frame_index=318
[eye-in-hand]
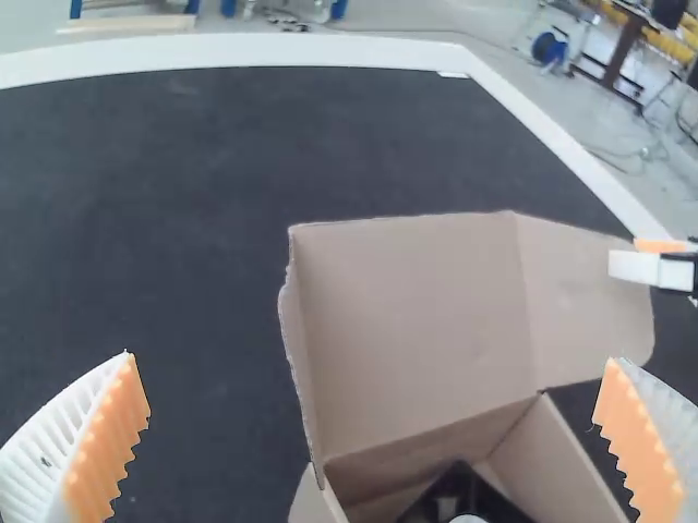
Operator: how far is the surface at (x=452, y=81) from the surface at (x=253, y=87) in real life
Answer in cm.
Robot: 38.8
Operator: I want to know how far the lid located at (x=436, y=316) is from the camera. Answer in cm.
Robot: 35.0
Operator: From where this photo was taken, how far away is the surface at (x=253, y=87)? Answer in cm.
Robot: 80.3
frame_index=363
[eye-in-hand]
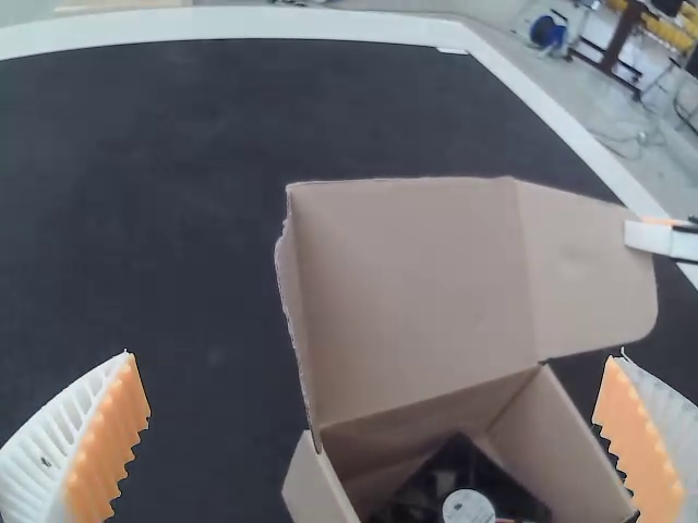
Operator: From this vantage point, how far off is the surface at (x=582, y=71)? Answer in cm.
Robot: 394.0
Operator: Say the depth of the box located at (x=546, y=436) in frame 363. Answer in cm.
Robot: 37.9
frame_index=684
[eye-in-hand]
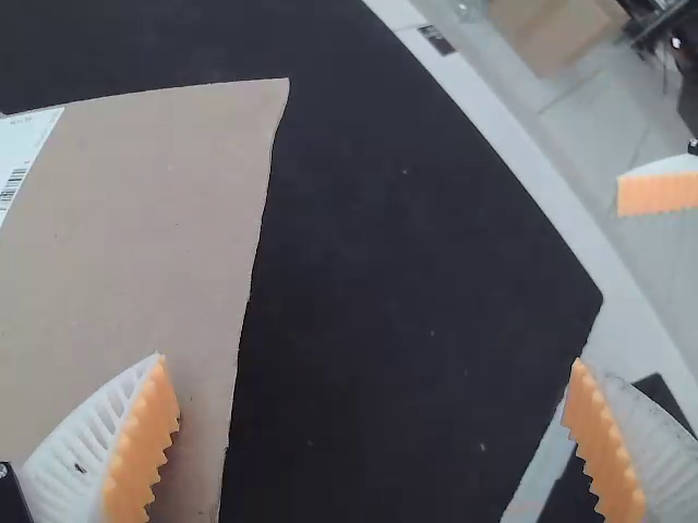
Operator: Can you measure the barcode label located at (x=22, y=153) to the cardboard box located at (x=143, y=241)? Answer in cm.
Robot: 7.6
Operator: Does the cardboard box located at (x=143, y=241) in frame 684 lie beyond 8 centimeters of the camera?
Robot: yes
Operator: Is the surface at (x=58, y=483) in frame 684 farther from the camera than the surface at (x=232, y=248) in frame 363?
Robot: no
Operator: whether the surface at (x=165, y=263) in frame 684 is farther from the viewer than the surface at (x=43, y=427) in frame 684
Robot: yes
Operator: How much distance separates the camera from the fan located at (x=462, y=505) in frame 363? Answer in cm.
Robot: 36.9
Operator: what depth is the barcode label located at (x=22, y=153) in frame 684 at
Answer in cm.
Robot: 19.1
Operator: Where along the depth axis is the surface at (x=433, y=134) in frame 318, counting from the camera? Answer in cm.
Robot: 83.6
